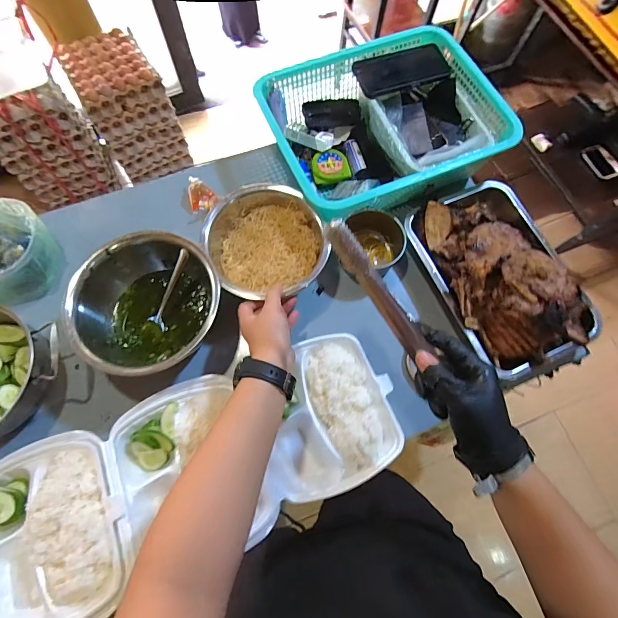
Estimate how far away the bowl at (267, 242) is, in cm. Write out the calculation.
Opposite edges: (203, 243), (329, 243)
Actual size ≈ 20.2 cm
Apparent size = 329 - 203 = 126 px
Focal length ≈ 350 px
Depth = focal length · actual size / apparent size = 350 · 20.2 / 126 = 56.1 cm
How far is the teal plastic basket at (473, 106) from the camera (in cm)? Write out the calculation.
Opposite edges: (283, 159), (490, 81)
Actual size ≈ 39.6 cm
Apparent size = √((490 - 283)² + (159 - 81)²) = 221 px
Depth = focal length · actual size / apparent size = 350 · 39.6 / 221 = 62.7 cm
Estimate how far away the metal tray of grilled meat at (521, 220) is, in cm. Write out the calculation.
Opposite edges: (448, 197), (559, 369)
Actual size ≈ 32.4 cm
Apparent size = √((559 - 448)² + (369 - 197)²) = 205 px
Depth = focal length · actual size / apparent size = 350 · 32.4 / 205 = 55.3 cm
